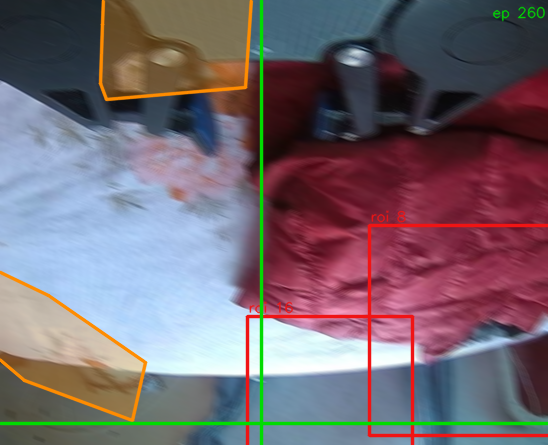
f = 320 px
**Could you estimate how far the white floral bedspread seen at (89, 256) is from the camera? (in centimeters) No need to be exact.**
23 centimetres.

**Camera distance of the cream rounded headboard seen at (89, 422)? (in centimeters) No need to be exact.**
103 centimetres.

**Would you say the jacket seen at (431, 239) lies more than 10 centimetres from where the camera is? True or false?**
True.

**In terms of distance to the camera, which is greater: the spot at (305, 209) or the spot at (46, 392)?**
The spot at (46, 392).

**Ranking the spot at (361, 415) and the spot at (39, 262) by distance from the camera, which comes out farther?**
The spot at (361, 415).

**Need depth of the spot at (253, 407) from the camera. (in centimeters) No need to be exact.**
115 centimetres.

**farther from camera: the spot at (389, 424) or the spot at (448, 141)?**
The spot at (389, 424).

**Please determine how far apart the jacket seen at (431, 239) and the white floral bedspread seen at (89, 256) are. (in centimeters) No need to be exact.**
25 centimetres.

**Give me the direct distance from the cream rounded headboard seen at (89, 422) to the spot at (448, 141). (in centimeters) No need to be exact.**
158 centimetres.

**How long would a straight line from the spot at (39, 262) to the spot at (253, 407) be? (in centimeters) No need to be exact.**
117 centimetres.

